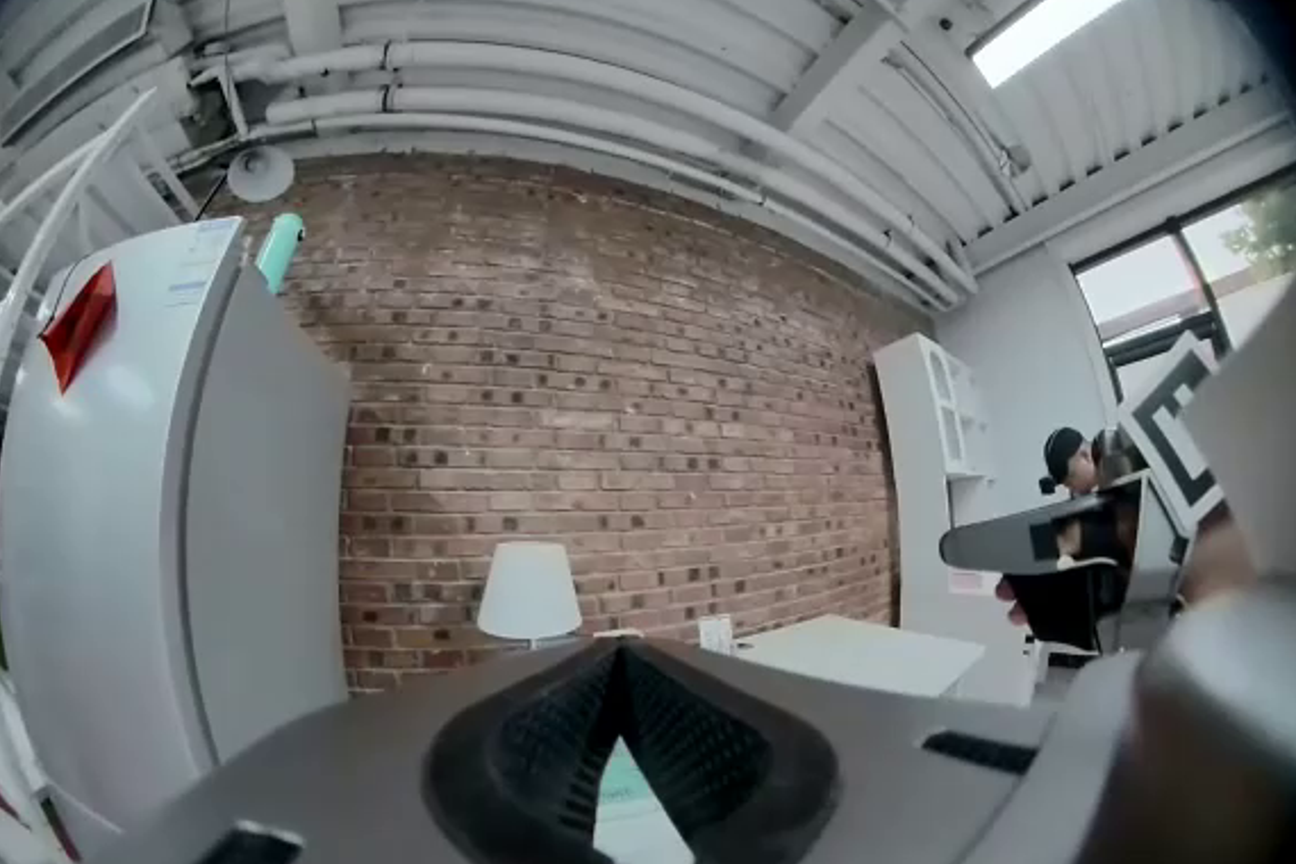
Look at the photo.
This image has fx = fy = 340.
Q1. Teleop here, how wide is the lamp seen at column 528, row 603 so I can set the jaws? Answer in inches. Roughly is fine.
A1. Just about 7 in.

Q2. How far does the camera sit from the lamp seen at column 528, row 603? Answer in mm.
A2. Depth: 580 mm.

